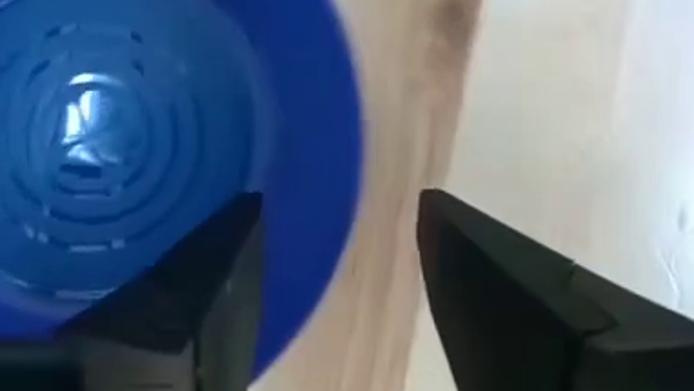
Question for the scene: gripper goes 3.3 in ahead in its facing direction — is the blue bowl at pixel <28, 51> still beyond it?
Nope.
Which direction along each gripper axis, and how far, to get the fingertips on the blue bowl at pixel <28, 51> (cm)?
The hand-frame displacement from the fingertips to the blue bowl at pixel <28, 51> is 7.5 cm to the left, 2.2 cm up and 4.4 cm forward.
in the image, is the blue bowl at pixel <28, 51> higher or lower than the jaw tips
The blue bowl at pixel <28, 51> is higher in the image.
